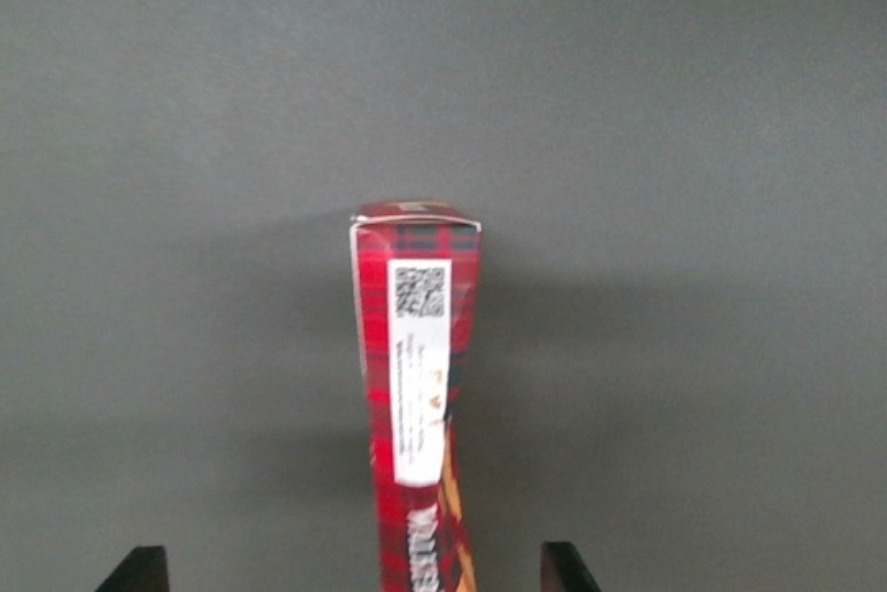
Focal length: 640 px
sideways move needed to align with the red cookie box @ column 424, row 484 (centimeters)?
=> right 2.1 centimeters
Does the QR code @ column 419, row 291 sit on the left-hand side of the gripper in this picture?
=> no
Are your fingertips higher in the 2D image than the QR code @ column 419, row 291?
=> no
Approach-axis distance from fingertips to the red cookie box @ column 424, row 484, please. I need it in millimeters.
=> 45 millimeters
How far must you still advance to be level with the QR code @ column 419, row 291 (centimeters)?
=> 4.2 centimeters
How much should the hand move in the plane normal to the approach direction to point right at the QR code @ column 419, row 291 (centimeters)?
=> right 1.9 centimeters and up 6.2 centimeters
